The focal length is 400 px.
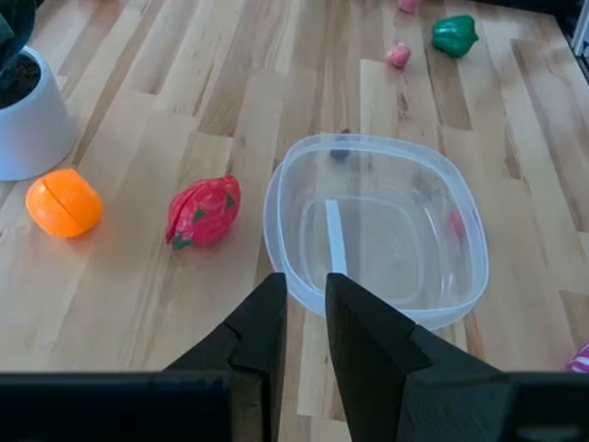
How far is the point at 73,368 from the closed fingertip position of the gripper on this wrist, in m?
0.237

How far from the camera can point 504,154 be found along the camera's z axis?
1.458ft

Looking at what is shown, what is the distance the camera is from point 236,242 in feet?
1.103

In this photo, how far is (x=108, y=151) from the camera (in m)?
0.368

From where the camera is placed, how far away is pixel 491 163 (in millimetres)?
433

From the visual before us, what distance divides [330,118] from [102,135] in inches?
9.25

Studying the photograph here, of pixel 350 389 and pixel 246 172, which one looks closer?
pixel 350 389

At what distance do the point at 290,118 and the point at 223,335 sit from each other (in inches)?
15.04

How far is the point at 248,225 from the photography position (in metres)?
0.347

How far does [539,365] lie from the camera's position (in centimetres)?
31.7

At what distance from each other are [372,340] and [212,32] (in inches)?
20.02

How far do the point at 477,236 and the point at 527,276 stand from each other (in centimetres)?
5.3

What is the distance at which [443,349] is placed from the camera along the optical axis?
2.62 inches

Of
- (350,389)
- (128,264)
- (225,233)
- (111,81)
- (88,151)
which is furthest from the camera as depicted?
(111,81)

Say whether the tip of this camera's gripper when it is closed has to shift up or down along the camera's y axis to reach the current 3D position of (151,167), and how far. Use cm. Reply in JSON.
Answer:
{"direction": "up", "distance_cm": 7.0}

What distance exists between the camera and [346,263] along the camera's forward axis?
0.340m

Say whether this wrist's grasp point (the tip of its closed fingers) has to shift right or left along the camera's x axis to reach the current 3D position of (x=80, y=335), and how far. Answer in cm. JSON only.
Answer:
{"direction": "left", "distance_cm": 16.0}

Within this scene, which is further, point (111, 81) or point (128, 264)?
point (111, 81)

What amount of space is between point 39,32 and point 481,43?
1.878 feet

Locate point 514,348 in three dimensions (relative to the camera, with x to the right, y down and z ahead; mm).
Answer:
(175, 101, 321)

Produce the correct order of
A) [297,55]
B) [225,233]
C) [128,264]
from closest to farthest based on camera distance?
1. [128,264]
2. [225,233]
3. [297,55]

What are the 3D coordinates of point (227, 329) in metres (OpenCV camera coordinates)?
(-0.012, 0.020, 0.071)

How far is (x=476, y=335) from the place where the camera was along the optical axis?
322 millimetres

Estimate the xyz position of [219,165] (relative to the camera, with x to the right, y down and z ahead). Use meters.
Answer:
(-0.073, -0.053, 0.378)

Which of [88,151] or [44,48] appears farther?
[44,48]

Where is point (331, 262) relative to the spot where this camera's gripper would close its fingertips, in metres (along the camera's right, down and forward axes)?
(0.026, 0.014, 0.229)

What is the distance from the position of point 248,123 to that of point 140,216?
0.151 metres
